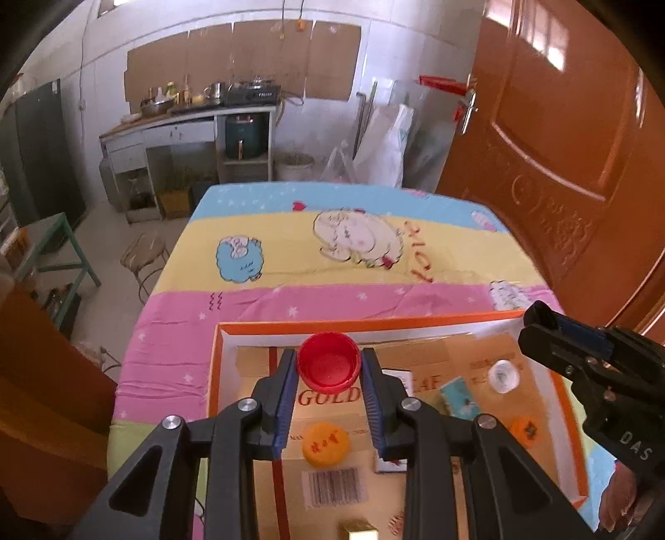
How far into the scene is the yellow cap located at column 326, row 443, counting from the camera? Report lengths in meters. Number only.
0.135
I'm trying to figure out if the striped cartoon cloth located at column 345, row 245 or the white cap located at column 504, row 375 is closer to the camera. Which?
white cap
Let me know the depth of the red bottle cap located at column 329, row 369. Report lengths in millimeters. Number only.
117
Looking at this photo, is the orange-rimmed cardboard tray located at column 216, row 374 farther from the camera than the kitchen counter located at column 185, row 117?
No.
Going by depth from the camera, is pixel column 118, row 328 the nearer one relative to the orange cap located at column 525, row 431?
No.
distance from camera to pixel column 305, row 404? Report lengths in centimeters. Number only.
16.3
